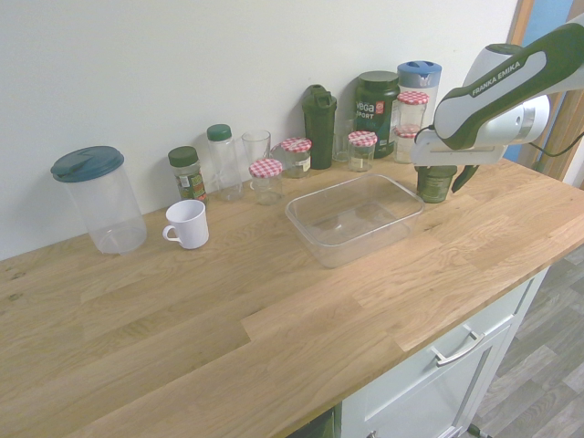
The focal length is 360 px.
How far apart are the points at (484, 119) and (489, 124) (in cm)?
3.7
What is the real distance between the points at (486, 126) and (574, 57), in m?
0.159
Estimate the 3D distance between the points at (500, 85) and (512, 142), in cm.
15.2
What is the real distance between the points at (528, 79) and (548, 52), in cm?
3.5
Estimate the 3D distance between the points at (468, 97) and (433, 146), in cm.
20.8
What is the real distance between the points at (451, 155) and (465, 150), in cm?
3.1
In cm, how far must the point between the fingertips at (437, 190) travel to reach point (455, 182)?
4.4
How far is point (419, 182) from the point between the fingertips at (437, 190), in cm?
5.7
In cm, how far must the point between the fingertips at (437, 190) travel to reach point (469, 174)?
7.9
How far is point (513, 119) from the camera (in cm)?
56.3
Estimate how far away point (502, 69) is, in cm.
48.2
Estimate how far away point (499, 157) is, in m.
0.773
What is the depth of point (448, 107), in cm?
57.6
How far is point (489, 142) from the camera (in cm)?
58.9
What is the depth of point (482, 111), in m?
0.519
